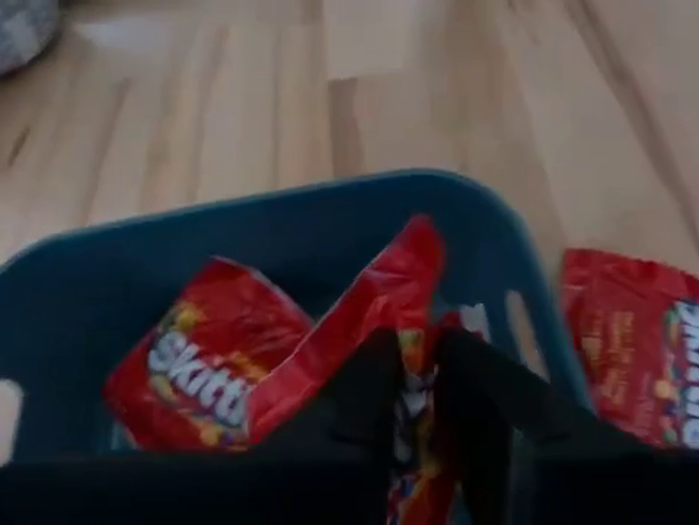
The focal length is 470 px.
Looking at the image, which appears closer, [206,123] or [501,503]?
[501,503]

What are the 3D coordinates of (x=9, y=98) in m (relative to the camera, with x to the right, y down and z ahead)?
(-0.190, -0.092, 0.270)

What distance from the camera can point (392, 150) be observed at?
21.4cm

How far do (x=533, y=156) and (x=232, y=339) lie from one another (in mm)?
145

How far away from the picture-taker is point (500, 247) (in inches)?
4.99

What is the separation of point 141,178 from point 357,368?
0.609 feet

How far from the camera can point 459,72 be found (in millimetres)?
232

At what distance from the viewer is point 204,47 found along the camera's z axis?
0.268 metres

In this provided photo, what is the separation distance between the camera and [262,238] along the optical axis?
14.9 centimetres

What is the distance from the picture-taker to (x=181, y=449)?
150 millimetres

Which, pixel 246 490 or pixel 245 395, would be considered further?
pixel 245 395

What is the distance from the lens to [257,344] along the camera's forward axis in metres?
0.154

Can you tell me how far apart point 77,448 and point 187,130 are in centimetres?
15.1

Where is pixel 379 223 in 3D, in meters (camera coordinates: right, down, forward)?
(0.009, -0.012, 0.146)

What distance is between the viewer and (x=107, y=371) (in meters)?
0.168

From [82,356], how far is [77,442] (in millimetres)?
28

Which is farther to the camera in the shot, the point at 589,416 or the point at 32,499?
the point at 589,416

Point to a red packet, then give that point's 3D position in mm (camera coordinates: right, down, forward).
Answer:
(386, 315), at (8, 12, 105)

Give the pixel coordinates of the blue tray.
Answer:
[58, 292]
